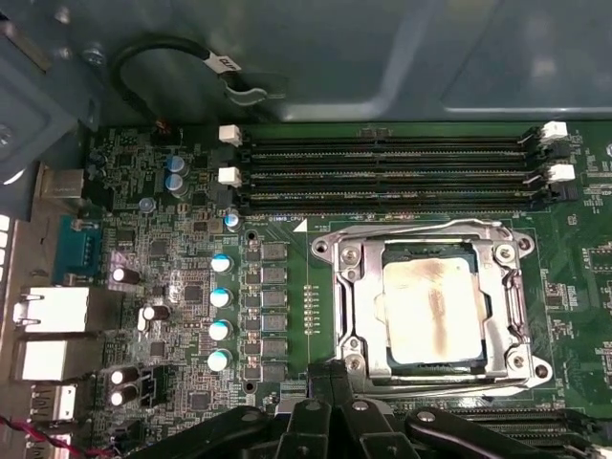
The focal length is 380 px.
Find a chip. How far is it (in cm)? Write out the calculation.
Position in the image: (273, 252)
Edge pixels: (261, 251), (286, 251)
Span in the image = 286 − 261 = 25 px
Physical span ≈ 1.1 cm
Distance from the camera = focal length × physical span / span in the image = 380 × 1.1 / 25 = 16.7 cm
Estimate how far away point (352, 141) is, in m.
0.182
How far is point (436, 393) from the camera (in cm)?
15.9
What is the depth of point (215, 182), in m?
0.179
